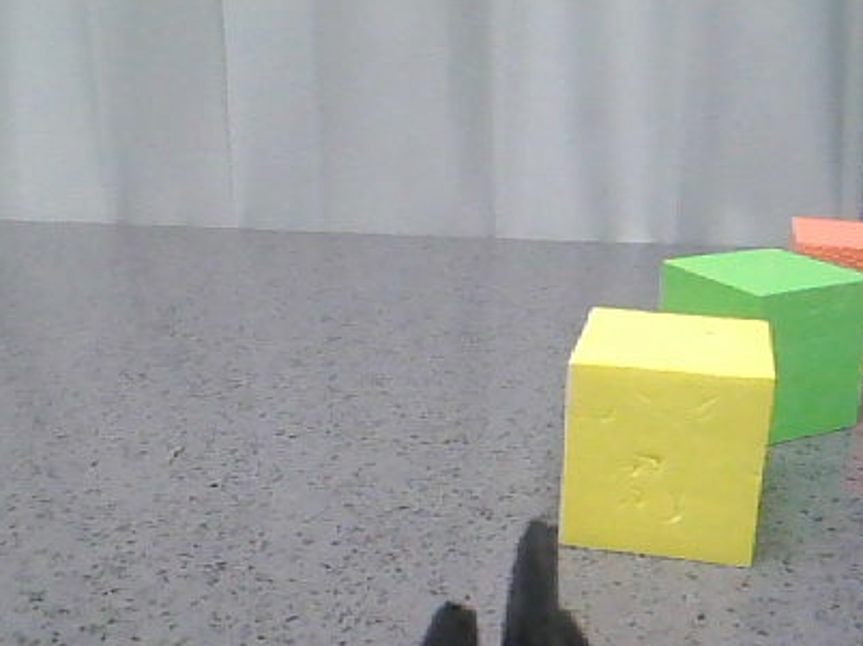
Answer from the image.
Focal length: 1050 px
The estimated width of the yellow cube at pixel <668, 393> is 6cm.
In this image, the depth of the yellow cube at pixel <668, 393> is roughly 31cm.
